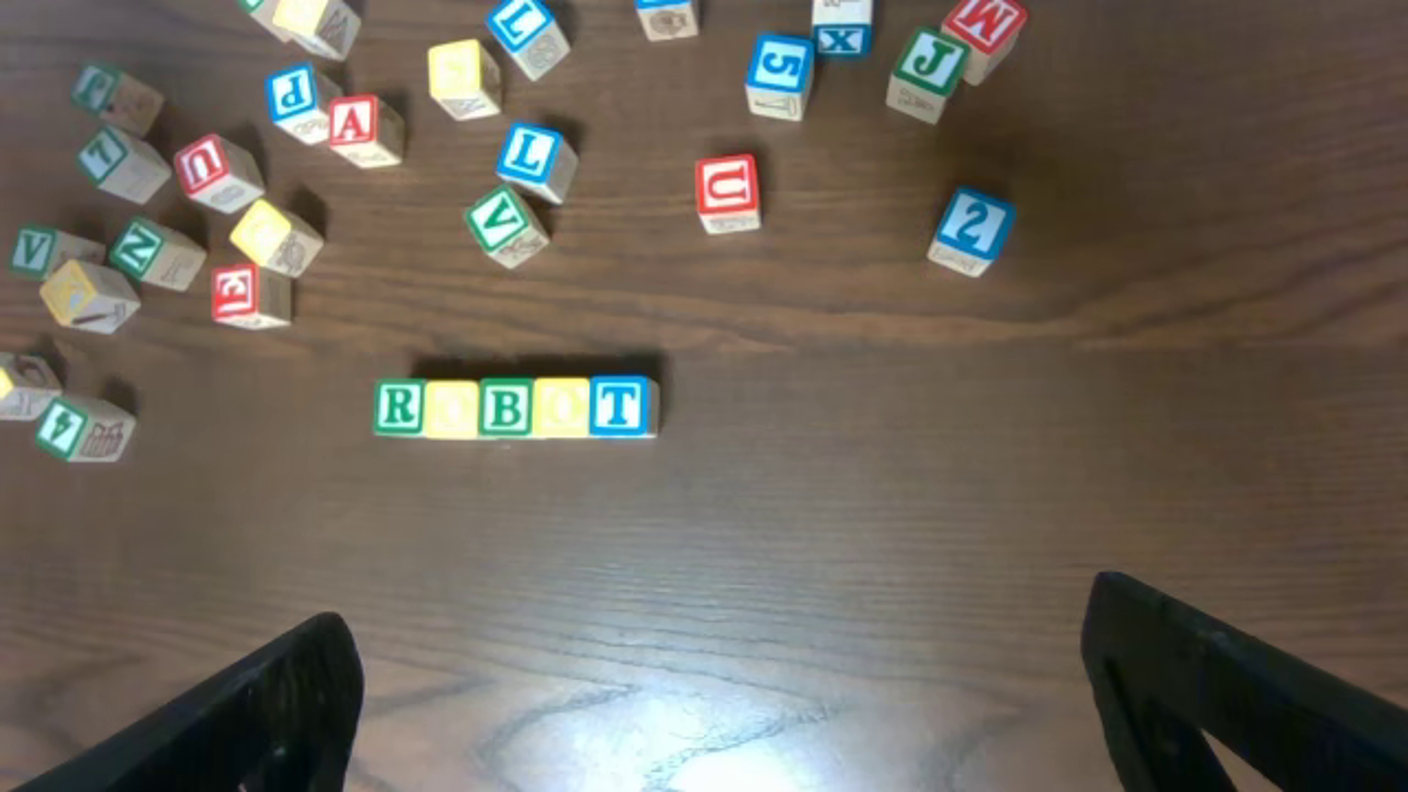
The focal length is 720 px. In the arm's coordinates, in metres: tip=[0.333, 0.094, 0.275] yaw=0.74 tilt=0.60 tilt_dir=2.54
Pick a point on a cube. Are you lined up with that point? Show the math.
Cube: at (975, 223)
Where the gripper would land if lowered straight down: (783, 541)
Error right in the image: about 0.096 m
Error up in the image: about 0.153 m
Image right, in the arm's axes = (cos(yaw), sin(yaw)) = (cos(0.74), sin(0.74)) = (0.738, 0.674)
Image up, in the arm's axes = (-sin(yaw), cos(yaw)) = (-0.674, 0.738)
Move = error right * image right + error up * image up = 0.096 * (0.738, 0.674) + 0.153 * (-0.674, 0.738) = (-0.032, 0.178) m
New position = tip + move = (0.333, 0.094) + (-0.032, 0.178) = (0.301, 0.272) m
Length of the move = sqrt((-0.032)^2 + 0.178^2) = 0.181 m
Lined up (within 0.02 m)? 0.181 >= 0.02, so no
